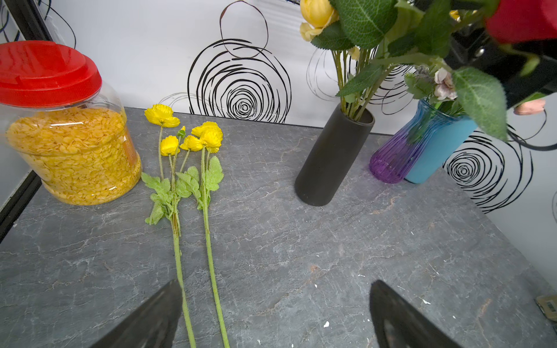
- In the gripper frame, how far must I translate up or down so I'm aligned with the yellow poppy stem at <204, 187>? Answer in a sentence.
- It's 4.1 inches down in the gripper's frame.
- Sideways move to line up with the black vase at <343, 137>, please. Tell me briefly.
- About 4.6 inches to the right, I think.
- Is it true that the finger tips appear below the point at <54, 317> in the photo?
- No.
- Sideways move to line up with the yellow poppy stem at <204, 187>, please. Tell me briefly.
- About 5.6 inches to the left, I think.
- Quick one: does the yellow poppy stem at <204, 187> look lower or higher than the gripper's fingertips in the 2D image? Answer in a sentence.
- In the 2D image, the yellow poppy stem at <204, 187> appears higher than the gripper's fingertips.
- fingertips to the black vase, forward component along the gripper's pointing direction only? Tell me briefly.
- Still 10.5 inches.
